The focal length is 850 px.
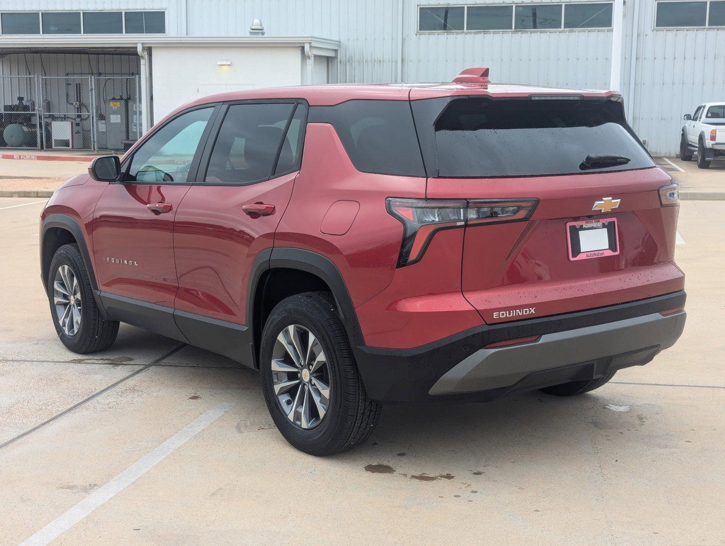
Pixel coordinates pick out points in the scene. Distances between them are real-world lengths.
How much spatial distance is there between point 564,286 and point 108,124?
95.0ft

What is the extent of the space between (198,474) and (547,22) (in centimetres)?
2460

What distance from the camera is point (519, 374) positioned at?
365 cm

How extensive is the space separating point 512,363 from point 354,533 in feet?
3.13

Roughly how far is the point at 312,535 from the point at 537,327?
1.27 m

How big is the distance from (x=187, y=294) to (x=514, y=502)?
7.29 ft

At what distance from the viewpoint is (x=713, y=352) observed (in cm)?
593

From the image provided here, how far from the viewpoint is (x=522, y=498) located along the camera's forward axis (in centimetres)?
370

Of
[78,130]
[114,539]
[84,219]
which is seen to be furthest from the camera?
[78,130]

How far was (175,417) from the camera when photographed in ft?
15.6

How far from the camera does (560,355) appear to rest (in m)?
3.71

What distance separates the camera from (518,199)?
358cm

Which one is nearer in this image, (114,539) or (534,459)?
(114,539)

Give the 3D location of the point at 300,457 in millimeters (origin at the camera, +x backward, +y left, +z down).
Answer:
(-4199, 305, 905)

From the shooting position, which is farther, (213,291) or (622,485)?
(213,291)

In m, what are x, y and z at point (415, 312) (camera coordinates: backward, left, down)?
(-3.57, -0.22, 0.17)

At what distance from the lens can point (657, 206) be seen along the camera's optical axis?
13.4ft

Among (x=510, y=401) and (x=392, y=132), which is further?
(x=510, y=401)

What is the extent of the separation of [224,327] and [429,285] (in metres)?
1.48

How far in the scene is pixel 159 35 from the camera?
82.5ft

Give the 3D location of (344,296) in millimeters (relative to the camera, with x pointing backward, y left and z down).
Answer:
(-3795, 82, 106)

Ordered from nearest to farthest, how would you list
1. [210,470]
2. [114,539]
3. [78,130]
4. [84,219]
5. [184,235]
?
[114,539] → [210,470] → [184,235] → [84,219] → [78,130]

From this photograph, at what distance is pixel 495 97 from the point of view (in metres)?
3.76
